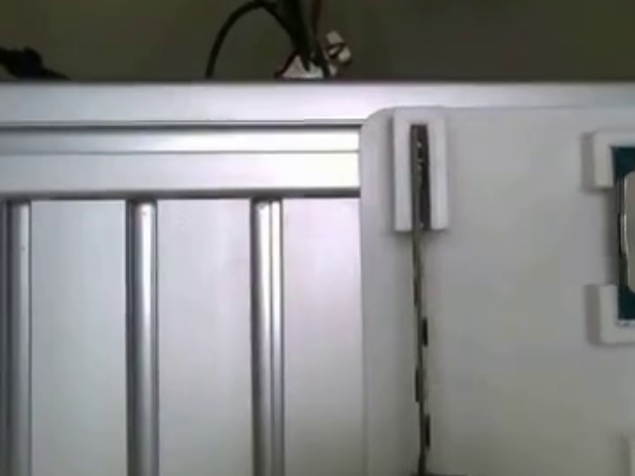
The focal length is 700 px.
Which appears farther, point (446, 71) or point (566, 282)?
point (446, 71)

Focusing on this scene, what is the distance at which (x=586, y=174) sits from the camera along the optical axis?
211 mm

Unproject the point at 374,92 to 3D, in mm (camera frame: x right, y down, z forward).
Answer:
(19, -47, 225)

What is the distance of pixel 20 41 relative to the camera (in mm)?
1109

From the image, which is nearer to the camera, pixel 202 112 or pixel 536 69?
pixel 202 112

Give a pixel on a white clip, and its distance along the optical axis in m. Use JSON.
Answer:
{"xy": [421, 176], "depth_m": 0.194}

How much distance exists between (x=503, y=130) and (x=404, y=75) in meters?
0.890

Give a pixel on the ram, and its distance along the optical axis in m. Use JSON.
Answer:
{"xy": [421, 317], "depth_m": 0.212}

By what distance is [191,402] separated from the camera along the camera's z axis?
0.746 feet

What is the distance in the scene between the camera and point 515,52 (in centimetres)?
107.0

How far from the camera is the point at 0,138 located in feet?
0.764

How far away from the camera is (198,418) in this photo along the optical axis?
0.227 metres

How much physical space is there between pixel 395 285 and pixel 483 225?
0.034 meters

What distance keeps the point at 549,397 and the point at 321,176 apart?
10.0 centimetres

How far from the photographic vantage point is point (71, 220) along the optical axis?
231 millimetres

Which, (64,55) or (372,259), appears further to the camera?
(64,55)

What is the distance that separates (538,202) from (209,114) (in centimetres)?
10.9

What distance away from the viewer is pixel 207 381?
0.227 metres

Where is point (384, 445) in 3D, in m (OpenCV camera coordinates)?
(0.021, 0.064, 0.216)
